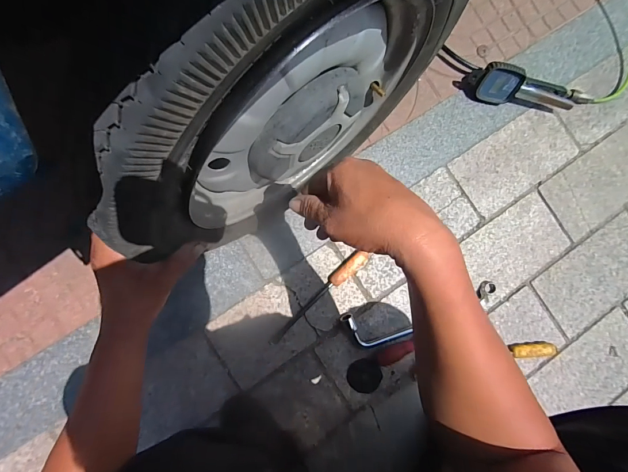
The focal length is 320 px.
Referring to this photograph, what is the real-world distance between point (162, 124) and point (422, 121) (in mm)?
646

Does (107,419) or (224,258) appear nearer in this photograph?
(107,419)

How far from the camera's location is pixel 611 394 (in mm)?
690

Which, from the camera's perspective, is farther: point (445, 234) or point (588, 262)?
point (588, 262)

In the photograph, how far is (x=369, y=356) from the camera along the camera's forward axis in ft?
2.12

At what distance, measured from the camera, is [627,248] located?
72.4 cm

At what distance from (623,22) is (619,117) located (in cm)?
22.3

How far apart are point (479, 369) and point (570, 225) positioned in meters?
0.64

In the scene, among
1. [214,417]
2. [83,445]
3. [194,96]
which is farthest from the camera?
[214,417]

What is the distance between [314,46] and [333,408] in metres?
0.62

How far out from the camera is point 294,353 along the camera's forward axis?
2.094 feet

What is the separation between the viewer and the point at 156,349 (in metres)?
0.61

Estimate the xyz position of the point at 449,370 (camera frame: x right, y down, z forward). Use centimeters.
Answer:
(11.8, 11.8, 28.2)

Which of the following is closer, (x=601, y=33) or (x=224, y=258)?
(x=224, y=258)

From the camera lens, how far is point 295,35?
217 mm

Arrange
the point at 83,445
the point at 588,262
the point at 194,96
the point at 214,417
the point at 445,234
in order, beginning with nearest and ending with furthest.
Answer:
1. the point at 194,96
2. the point at 445,234
3. the point at 83,445
4. the point at 214,417
5. the point at 588,262

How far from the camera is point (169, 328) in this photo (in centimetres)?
62.2

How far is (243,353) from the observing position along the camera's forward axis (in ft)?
2.07

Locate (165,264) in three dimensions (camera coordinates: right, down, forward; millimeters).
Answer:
(-157, 30, 342)

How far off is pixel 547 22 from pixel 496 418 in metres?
0.90

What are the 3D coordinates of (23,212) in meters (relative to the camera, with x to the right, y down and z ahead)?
(-0.509, -0.042, 0.567)

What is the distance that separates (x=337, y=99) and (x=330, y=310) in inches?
17.48

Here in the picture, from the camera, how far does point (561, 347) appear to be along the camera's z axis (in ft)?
2.27
